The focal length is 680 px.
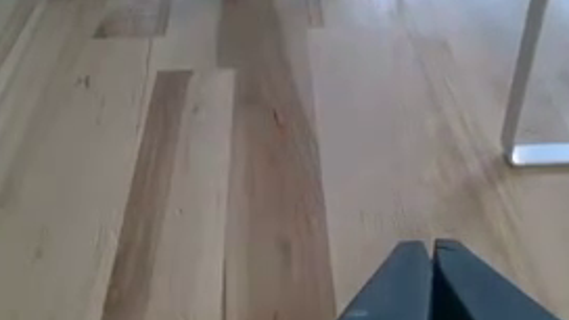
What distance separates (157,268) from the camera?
0.282 m

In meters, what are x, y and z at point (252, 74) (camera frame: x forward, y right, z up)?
(0.398, -0.017, 0.049)

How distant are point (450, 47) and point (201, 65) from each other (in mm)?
153

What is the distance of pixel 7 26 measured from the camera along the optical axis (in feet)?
1.473

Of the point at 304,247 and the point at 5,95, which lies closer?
the point at 304,247

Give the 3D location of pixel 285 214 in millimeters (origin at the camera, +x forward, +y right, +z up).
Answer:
(304, 2, -24)

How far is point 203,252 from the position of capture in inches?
11.34

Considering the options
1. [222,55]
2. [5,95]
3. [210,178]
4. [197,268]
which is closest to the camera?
[197,268]

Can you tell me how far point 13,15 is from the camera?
0.459m

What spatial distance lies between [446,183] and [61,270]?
0.560 ft

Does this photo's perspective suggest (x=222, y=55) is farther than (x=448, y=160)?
Yes

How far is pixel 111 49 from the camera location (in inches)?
16.66

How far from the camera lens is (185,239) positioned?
29.5 cm

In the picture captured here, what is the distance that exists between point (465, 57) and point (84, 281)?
0.252 metres

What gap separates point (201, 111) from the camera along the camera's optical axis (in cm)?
36.9

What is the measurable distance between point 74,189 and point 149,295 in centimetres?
7.8

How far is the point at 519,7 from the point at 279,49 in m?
0.175

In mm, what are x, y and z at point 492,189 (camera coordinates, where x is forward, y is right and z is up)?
(311, 98, -14)

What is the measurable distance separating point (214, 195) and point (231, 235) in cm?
2.8

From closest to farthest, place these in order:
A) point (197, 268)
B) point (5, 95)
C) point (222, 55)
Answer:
point (197, 268), point (5, 95), point (222, 55)

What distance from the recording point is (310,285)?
27.2 cm

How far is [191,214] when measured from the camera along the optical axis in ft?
1.007

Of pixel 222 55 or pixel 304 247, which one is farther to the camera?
pixel 222 55
